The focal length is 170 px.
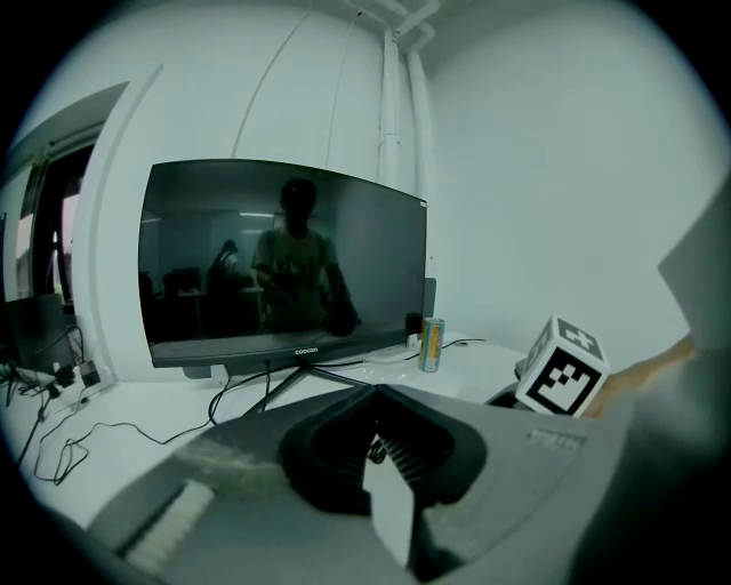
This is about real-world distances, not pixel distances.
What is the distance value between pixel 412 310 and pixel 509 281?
475 millimetres

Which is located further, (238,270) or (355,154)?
(355,154)

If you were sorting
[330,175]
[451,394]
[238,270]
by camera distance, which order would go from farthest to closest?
1. [451,394]
2. [330,175]
3. [238,270]

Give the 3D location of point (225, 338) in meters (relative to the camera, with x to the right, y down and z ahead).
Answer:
(-0.247, 0.077, 0.242)

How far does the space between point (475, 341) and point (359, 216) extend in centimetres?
67.7

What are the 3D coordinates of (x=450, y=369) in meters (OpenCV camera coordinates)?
(0.233, 0.216, 0.443)

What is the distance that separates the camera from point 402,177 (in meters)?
0.65

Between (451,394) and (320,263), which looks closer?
(320,263)

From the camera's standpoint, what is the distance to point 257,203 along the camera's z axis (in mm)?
240

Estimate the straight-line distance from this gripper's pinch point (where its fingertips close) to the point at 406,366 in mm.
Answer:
401

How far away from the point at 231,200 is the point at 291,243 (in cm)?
12.9

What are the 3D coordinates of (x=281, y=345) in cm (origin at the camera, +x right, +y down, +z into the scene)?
(-16.3, 9.6, 29.3)

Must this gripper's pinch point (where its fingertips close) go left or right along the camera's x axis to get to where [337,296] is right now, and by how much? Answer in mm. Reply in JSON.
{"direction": "left", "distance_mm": 70}

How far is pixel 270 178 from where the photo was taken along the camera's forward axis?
0.24 metres

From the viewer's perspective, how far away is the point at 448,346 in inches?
23.61

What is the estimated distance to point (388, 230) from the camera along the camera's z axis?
0.37 meters

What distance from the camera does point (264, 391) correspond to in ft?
1.04

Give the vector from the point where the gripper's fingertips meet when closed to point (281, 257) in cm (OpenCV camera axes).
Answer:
(-15.8, -11.6, 16.4)

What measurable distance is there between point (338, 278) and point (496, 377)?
19.32 inches

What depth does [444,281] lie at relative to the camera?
82.5 centimetres

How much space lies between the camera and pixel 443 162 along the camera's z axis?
2.440 feet

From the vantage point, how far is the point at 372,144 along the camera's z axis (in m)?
0.56

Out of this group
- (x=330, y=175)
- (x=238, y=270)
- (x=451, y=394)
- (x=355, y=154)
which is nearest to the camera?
(x=238, y=270)

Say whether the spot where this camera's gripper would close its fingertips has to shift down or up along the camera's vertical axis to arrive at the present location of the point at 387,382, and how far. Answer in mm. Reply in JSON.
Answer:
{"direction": "down", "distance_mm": 161}

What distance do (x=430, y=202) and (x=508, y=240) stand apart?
14.04 inches

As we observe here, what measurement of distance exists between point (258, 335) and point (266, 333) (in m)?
0.01

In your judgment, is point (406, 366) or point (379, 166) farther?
point (379, 166)
